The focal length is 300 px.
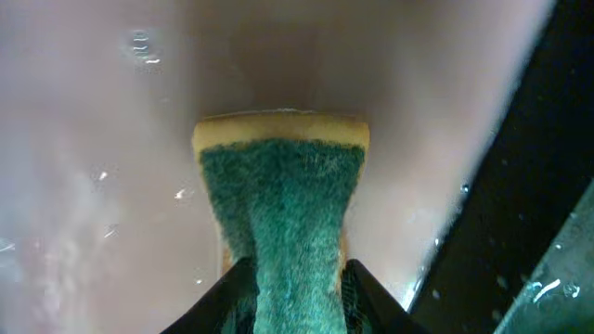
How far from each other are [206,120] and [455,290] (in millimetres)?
116

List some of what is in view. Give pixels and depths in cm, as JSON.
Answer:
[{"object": "sponge", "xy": [279, 204], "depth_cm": 8.8}]

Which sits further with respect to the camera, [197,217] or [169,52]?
[197,217]

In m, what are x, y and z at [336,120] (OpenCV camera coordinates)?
(0.011, -0.014, 0.088)

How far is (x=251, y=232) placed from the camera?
3.57 inches

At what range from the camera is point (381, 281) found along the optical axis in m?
0.135

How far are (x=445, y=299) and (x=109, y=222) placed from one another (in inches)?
5.37

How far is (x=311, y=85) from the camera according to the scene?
0.326 feet

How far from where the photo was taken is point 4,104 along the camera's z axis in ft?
0.302

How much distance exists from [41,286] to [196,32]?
116 millimetres

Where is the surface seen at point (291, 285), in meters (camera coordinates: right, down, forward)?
(-0.002, 0.036, 0.093)

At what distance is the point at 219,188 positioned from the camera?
9.0 centimetres

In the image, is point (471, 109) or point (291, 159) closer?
point (291, 159)

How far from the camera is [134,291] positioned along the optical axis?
124 mm

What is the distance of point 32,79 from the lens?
0.090 m

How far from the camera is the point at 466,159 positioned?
0.116 metres

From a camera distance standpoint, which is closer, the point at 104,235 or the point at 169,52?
the point at 169,52

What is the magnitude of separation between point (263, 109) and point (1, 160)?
88mm
